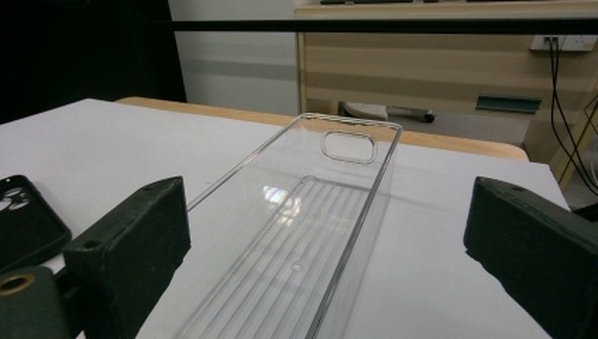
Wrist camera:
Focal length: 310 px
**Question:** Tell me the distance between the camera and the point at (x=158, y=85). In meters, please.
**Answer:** roughly 1.579m

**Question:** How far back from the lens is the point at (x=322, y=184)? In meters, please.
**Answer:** roughly 0.326m

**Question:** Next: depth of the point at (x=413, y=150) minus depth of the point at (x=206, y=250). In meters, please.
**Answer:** roughly 0.186m

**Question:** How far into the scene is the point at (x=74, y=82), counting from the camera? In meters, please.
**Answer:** roughly 1.308m

